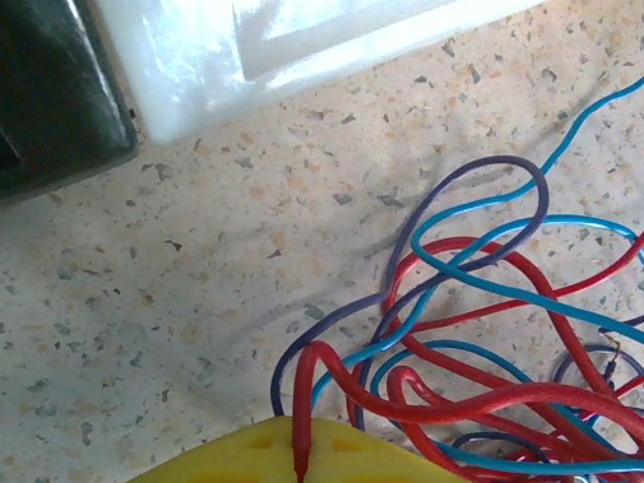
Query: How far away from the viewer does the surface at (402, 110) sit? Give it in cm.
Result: 12
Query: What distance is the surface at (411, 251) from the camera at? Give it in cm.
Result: 12
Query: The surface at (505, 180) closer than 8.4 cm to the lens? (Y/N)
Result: N
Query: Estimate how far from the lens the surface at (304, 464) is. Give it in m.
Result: 0.07
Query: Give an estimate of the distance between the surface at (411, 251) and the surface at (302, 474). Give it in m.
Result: 0.06
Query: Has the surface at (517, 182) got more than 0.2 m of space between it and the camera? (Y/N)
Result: N
